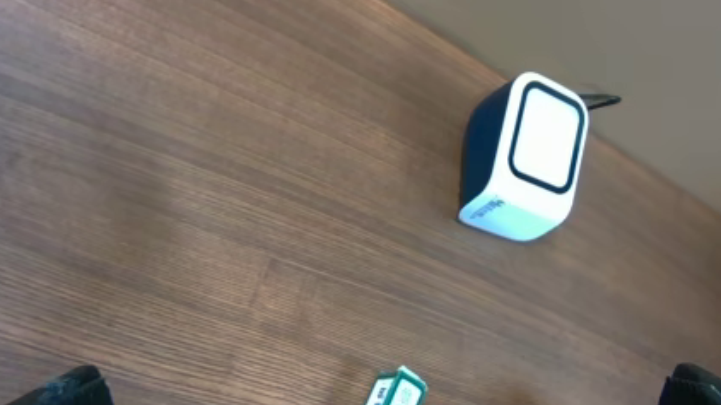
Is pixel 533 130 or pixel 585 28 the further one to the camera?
pixel 585 28

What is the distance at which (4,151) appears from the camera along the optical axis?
0.335 m

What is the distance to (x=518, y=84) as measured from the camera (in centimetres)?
44.4

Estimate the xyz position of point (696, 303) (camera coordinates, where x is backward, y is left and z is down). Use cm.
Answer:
(-60.8, -38.2, 11.5)

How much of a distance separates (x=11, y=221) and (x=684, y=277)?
0.643 metres

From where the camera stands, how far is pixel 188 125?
39.4 centimetres

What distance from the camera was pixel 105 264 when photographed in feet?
1.113

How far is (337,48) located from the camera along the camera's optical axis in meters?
0.481

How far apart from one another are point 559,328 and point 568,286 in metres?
0.045

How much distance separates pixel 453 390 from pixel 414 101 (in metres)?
0.250

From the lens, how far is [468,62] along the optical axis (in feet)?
1.828

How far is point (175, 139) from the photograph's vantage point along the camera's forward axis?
0.386m

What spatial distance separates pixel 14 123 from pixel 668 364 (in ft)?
1.979

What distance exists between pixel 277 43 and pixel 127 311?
9.33 inches

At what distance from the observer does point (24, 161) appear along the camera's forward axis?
338 mm

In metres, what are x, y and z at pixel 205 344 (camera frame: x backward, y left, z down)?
(-0.351, 0.096, 0.088)

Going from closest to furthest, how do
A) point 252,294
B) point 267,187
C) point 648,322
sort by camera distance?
point 252,294
point 267,187
point 648,322

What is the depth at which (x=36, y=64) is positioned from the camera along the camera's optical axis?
1.182ft

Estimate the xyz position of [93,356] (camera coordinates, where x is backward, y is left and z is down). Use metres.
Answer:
(-0.321, 0.151, 0.087)

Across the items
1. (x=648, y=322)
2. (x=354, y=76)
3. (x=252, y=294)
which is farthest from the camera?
(x=648, y=322)

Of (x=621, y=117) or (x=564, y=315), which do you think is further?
(x=621, y=117)

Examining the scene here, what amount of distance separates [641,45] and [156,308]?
1.560 feet

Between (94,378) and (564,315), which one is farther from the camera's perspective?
(564,315)
